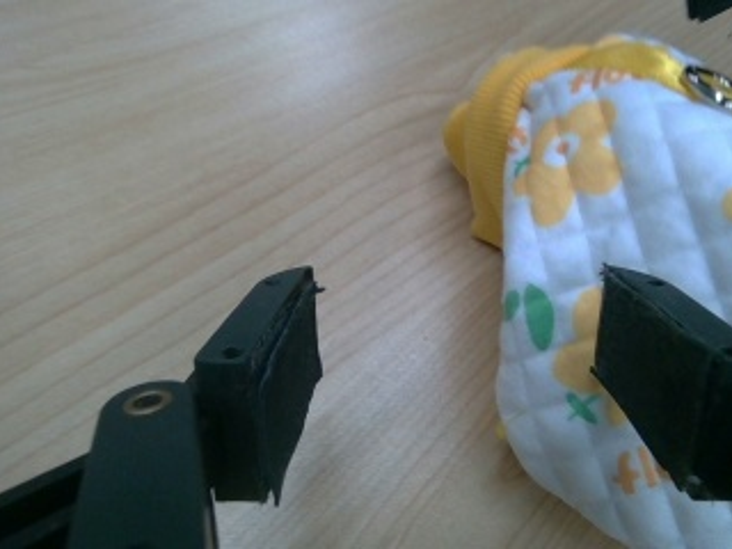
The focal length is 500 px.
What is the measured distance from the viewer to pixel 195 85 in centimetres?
20.8

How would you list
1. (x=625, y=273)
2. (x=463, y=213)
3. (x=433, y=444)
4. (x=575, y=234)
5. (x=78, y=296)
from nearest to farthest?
(x=625, y=273) < (x=575, y=234) < (x=433, y=444) < (x=78, y=296) < (x=463, y=213)

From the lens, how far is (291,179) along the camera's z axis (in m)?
0.185

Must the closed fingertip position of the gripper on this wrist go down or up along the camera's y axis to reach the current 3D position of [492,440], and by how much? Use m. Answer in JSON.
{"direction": "down", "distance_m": 0.040}

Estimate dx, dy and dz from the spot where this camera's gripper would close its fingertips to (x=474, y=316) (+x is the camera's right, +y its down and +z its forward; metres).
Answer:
(0.016, 0.006, 0.048)

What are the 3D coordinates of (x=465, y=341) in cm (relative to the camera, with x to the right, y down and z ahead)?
(3.2, 2.1, 15.5)

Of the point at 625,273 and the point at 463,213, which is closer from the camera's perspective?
the point at 625,273

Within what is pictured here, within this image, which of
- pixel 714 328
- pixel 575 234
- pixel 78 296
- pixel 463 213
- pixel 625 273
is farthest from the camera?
pixel 463 213

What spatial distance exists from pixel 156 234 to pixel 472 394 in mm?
116

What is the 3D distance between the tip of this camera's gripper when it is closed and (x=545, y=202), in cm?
3.6

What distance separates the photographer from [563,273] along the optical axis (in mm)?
112

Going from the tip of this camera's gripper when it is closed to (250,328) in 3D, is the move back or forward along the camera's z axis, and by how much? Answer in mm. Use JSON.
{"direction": "back", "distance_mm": 35}

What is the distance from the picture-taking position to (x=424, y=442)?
140mm

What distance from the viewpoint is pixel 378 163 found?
19.1 centimetres

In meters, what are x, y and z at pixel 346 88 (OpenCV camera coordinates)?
(-0.008, -0.079, 0.211)

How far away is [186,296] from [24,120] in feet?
0.334

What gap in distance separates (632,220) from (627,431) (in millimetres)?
45

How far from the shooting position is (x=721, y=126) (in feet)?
0.322

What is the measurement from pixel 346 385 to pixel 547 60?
0.112m

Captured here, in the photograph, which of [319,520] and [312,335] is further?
[319,520]

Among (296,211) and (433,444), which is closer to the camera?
(433,444)

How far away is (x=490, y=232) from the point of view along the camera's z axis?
16.5cm

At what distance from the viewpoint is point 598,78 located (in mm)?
120

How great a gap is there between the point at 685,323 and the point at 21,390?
0.163 m

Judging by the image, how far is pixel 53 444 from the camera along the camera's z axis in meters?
0.138

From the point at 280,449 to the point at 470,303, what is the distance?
9.6 cm

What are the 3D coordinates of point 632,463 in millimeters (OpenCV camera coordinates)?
(55, 39, 98)
